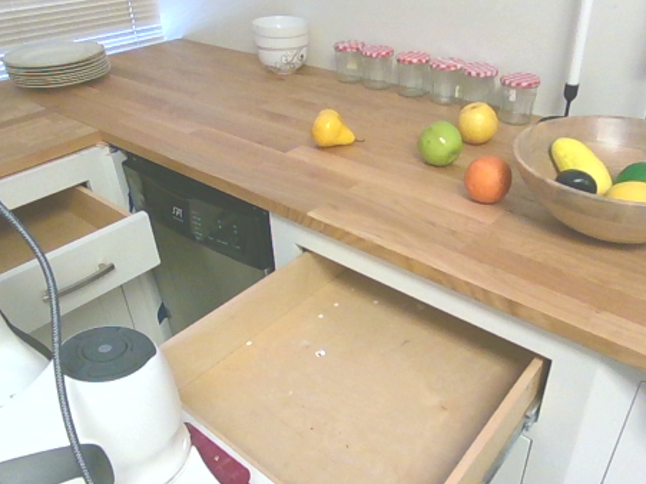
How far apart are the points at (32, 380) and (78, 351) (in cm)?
9.3
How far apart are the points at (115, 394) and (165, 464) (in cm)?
9.9
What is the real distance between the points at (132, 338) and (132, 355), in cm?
2.1
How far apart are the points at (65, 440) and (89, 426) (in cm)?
1.8
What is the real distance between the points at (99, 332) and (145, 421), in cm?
8.0
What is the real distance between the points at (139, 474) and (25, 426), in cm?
10.6
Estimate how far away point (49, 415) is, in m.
0.395
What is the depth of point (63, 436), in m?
0.397
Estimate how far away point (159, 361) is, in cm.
44.6
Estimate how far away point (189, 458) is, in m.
0.500
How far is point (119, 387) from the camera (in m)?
0.412
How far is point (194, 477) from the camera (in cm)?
49.1
